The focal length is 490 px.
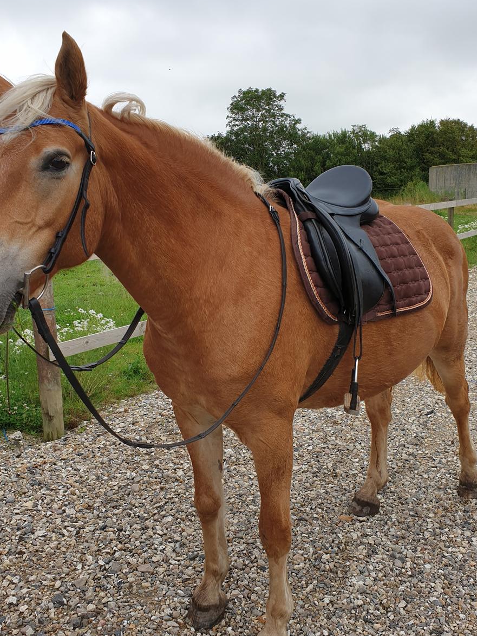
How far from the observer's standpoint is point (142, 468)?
4.16m

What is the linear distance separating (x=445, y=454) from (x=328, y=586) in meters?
2.06

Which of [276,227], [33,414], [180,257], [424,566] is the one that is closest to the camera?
[180,257]

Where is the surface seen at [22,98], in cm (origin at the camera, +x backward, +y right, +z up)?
(-162, -72, 73)

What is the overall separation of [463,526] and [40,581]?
9.16 feet

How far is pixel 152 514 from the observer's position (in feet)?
11.6

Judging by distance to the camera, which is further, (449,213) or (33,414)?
(449,213)

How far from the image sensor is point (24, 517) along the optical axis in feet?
11.3

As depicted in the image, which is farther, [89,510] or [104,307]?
[104,307]

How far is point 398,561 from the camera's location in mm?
3110

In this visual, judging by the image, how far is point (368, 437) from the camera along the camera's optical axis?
478 centimetres

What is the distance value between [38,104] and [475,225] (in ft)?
50.5

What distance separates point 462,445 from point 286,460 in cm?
217

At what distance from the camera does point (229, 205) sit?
2.19 m

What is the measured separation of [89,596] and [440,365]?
9.23 ft

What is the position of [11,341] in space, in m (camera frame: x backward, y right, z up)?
(-5.72, -2.69, -0.27)

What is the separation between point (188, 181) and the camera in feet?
6.74

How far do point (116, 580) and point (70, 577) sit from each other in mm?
282

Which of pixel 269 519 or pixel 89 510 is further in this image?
pixel 89 510

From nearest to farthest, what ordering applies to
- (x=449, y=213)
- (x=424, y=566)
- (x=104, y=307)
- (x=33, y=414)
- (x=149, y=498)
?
(x=424, y=566) → (x=149, y=498) → (x=33, y=414) → (x=104, y=307) → (x=449, y=213)

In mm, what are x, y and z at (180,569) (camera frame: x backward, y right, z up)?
(-3035, -363, -1567)

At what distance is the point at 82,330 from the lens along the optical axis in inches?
232

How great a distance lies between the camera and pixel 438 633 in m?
2.58
